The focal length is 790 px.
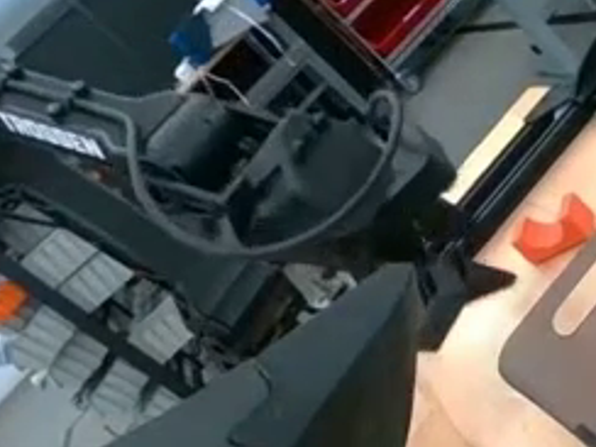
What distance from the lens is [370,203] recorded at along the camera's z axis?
0.477 m

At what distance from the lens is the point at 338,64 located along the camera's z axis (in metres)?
3.830

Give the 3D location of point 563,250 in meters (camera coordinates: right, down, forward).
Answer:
(0.207, 0.023, 0.592)

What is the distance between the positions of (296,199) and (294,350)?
1.308 ft

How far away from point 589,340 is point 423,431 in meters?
0.199

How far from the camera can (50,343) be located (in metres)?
2.504

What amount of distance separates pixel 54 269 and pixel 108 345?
0.883ft

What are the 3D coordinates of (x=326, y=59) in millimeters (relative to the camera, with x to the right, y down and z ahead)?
(142, -795, 3832)

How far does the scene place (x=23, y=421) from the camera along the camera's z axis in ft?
14.883

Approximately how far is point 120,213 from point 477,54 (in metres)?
3.038

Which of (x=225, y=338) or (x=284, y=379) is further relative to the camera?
(x=225, y=338)

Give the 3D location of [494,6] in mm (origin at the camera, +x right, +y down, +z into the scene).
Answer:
(947, -1060, 3659)

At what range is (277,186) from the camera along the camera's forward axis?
48.9 cm

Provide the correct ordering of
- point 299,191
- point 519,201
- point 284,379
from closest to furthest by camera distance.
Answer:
point 284,379
point 299,191
point 519,201

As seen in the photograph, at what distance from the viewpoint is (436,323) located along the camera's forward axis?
528 millimetres

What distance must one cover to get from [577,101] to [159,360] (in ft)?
6.780

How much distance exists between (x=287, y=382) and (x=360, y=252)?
0.468m

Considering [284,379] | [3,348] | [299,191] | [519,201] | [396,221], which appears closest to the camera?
[284,379]

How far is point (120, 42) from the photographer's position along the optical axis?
3.960 m

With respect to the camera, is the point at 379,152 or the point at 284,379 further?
the point at 379,152

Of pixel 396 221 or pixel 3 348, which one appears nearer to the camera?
pixel 396 221

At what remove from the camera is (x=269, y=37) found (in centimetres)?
371.0

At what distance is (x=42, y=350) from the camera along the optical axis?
8.213 feet
